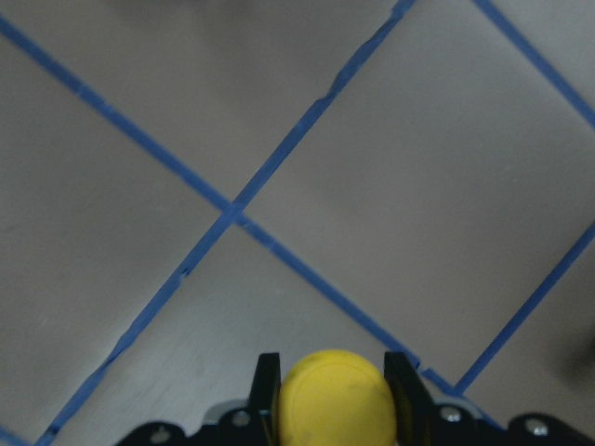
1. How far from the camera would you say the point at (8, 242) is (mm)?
Somewhere near 310 mm.
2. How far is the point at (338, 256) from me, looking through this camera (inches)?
About 13.3 in from the camera.
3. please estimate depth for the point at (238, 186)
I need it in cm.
32.3 cm, roughly.
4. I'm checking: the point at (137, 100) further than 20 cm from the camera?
yes
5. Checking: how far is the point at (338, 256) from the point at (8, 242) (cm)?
24.2 cm or so.
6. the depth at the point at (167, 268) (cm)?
Its depth is about 32.6 cm.
